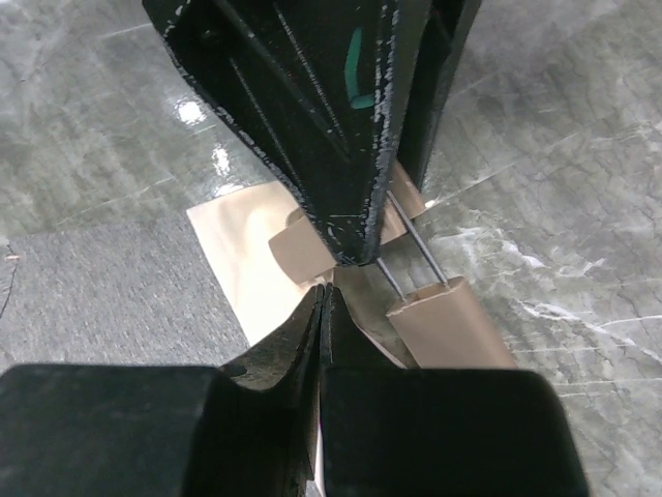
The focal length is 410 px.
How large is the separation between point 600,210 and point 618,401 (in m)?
0.079

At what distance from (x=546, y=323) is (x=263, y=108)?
0.141 meters

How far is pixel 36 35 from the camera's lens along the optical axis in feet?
0.639

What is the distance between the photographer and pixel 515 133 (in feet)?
0.553

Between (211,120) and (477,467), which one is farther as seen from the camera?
(211,120)

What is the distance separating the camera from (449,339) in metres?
0.125

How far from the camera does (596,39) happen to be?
0.164m

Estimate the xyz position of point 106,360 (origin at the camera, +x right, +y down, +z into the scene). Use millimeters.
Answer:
(-110, 54, 191)

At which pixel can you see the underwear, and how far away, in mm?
(243,259), 181 mm

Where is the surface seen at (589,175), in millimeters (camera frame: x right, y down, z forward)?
(103, -29, 165)

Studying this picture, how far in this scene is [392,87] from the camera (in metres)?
0.084

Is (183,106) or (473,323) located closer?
(473,323)

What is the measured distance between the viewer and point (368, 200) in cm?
10.6

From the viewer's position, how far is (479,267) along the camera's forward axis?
0.172 metres

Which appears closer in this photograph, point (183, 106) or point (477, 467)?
point (477, 467)

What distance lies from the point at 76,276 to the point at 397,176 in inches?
6.50

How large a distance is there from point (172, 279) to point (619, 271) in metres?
0.193

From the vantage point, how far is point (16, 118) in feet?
0.647
